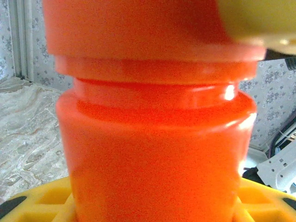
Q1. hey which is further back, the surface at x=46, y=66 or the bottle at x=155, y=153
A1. the surface at x=46, y=66

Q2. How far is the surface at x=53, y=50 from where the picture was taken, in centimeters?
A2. 5 centimeters

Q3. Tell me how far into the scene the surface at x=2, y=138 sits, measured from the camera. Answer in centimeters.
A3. 43 centimeters

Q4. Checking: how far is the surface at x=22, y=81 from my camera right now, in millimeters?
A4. 599 millimeters

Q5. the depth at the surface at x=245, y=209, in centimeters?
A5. 6 centimeters

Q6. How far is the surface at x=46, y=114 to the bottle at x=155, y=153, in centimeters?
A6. 57 centimeters

